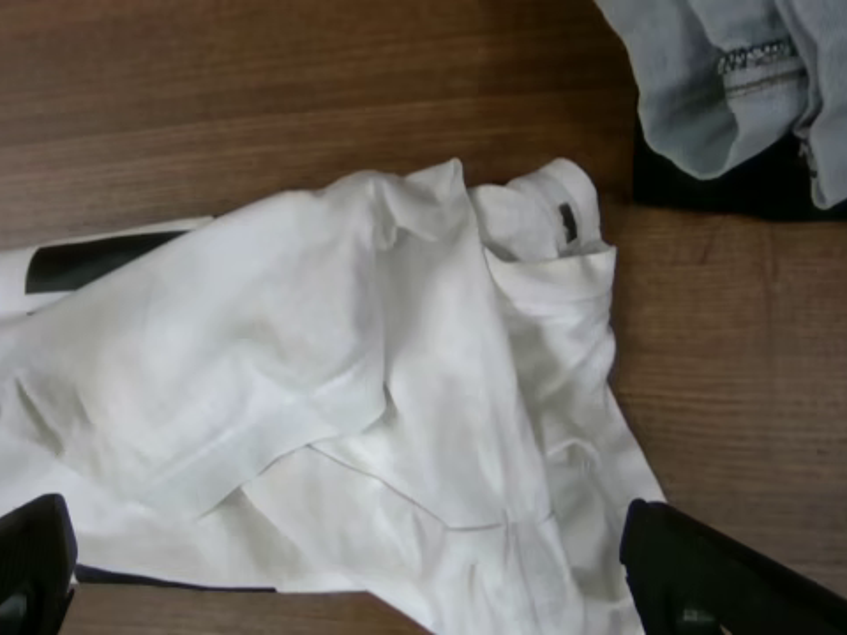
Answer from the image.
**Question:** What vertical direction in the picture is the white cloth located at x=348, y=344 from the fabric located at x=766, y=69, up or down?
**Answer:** Down.

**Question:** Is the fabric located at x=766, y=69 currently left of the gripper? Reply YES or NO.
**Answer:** NO.

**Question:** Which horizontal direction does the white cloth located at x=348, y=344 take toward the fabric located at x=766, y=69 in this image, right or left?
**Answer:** Right.

